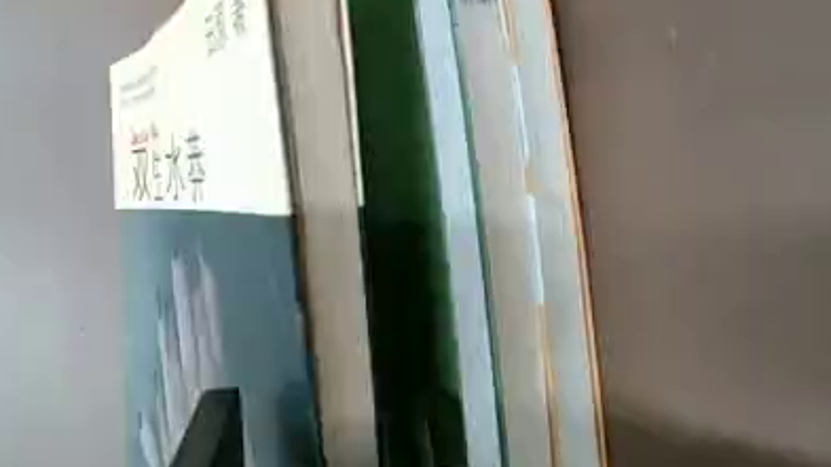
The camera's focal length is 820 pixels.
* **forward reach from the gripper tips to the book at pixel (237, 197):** 1 centimetre
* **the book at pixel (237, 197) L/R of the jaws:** Left
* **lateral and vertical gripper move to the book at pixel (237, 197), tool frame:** Left by 16 mm, up by 42 mm
